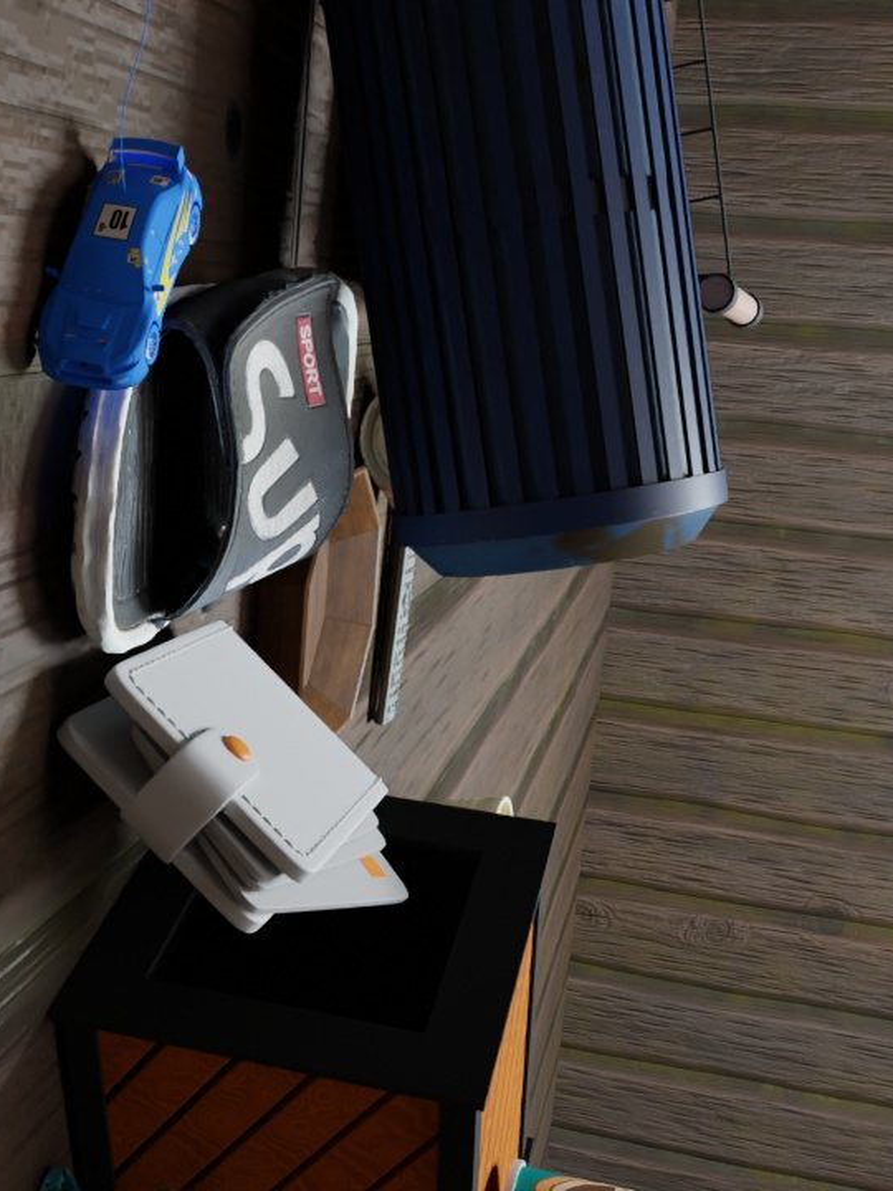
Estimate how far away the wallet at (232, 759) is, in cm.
49.3
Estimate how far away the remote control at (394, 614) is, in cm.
88.1
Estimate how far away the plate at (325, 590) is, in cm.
68.5
